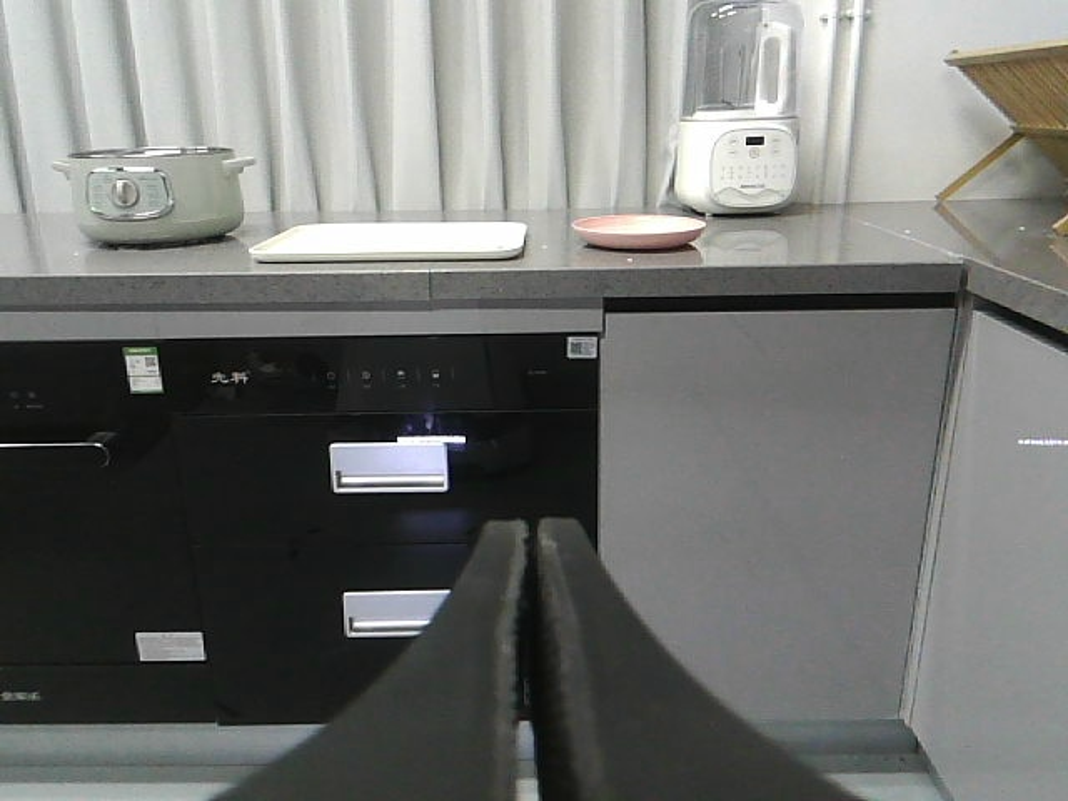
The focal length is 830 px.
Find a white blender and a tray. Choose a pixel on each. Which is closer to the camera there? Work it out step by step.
White blender: pixel (736, 162), depth: about 142.9 cm
Tray: pixel (294, 249), depth: about 118.1 cm
Comparison: 118.1 < 142.9
Answer: tray
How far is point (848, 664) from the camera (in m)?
1.264
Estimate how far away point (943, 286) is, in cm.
106.4
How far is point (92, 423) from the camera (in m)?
1.140
